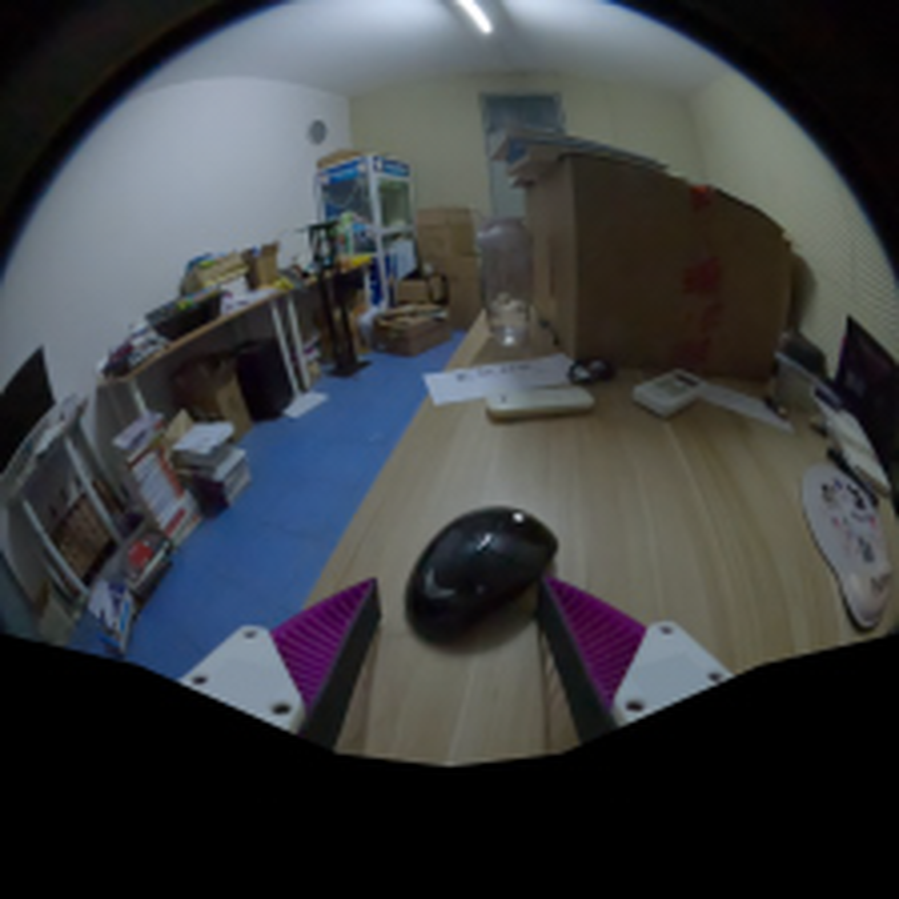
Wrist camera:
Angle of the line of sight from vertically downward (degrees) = 55
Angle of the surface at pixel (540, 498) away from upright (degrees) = 90
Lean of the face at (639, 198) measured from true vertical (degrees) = 1
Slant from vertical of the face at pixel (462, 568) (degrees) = 70
